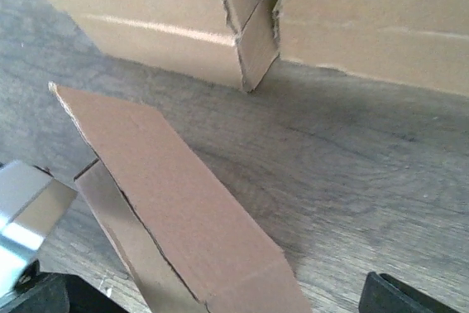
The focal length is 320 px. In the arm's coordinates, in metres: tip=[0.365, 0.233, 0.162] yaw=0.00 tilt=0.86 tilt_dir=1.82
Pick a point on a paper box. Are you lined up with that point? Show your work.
Paper box: pixel (404, 31)
Spot straight below the gripper: (213, 293)
Gap right in the image ~ 0.104 m
Gap up in the image ~ 0.164 m
Image right, in the arm's axes = (cos(yaw), sin(yaw)) = (cos(0.00), sin(0.00)) = (1.000, 0.000)
Image up, in the arm's axes = (-sin(yaw), cos(yaw)) = (0.000, 1.000)
Move = gap right * image right + gap up * image up = 0.104 * (1.000, 0.000) + 0.164 * (0.000, 1.000) = (0.104, 0.164) m
New position = tip + move = (0.365, 0.233) + (0.104, 0.164) = (0.469, 0.397) m
Distance to move = sqrt(0.104**2 + 0.164**2) = 0.194 m
Lined up (within 0.02 m)? 0.194 >= 0.02, so no
